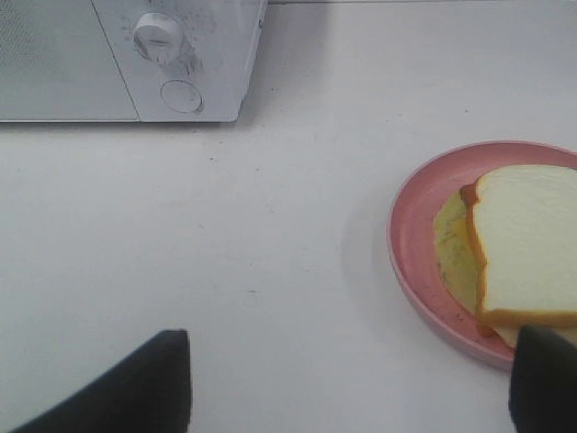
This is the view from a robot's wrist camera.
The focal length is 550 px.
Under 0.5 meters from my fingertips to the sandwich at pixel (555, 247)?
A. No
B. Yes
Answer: B
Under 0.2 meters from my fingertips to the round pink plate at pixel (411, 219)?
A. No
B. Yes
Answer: A
